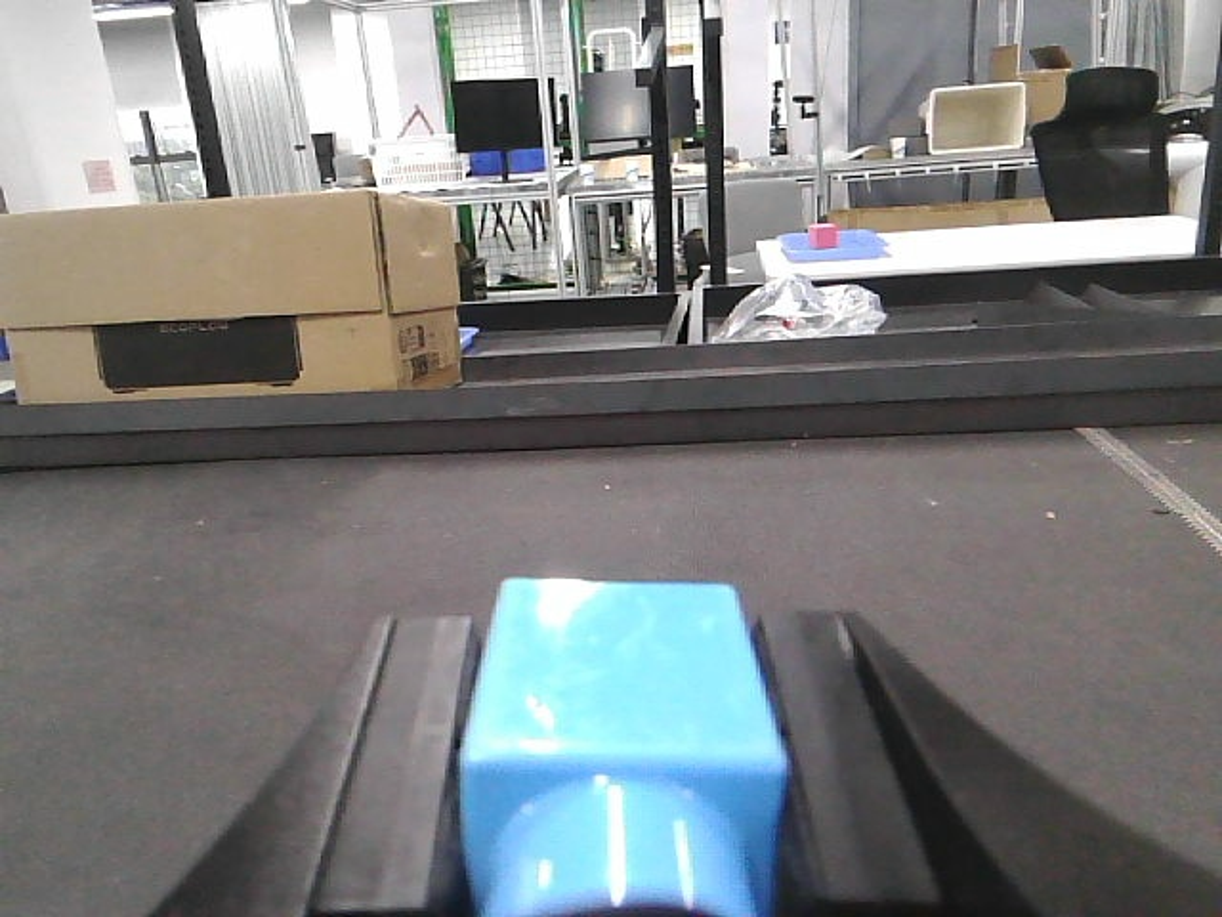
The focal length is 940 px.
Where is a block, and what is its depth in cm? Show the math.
Pixel: (621, 709)
Edge pixels: (461, 747), (787, 747)
Size in pixels = 787 − 461 = 326 px
Actual size ≈ 2.9 cm
Depth = focal length × actual size / size in pixels = 940 × 2.9 / 326 = 8.4 cm
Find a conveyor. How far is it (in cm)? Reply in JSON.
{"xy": [993, 537], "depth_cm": 75.5}
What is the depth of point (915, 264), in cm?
195.5
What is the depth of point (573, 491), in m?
0.912
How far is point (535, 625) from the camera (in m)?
0.101
